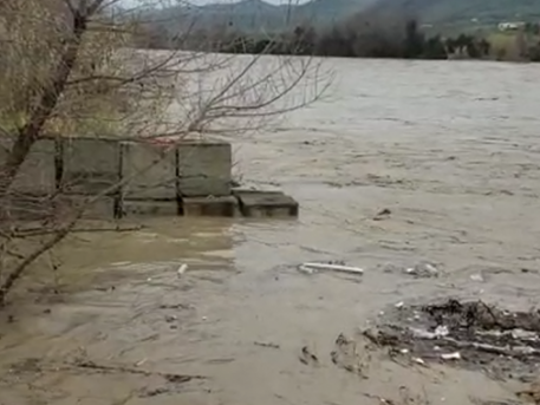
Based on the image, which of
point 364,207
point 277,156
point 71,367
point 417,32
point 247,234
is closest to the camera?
point 71,367

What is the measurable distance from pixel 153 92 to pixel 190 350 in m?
2.06

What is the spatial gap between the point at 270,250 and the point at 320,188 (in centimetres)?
567

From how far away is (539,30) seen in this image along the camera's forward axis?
72598mm

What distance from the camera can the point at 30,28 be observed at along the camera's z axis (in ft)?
24.5

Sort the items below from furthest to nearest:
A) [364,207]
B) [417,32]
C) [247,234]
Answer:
[417,32]
[364,207]
[247,234]

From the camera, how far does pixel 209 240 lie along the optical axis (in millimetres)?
12109

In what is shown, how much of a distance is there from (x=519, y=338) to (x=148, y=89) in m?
3.56

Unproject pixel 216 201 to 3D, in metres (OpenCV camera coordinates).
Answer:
(-0.68, -0.02, 13.39)

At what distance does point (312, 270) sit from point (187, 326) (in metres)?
2.38

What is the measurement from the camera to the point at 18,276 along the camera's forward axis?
874 cm

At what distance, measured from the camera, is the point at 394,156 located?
2281 cm

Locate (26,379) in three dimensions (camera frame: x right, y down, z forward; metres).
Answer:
(-1.68, 1.22, 7.17)

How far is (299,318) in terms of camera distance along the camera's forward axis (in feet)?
29.4

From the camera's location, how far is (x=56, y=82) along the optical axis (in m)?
7.77

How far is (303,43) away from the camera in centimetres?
854

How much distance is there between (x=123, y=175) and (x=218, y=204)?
1.38 meters

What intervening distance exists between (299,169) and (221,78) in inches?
461

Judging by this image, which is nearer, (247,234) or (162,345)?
(162,345)

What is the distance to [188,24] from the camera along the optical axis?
785 centimetres

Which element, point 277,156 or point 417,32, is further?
point 417,32

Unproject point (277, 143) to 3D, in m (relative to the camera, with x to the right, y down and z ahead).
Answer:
(0.17, -1.41, 24.97)

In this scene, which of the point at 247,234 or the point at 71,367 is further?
the point at 247,234
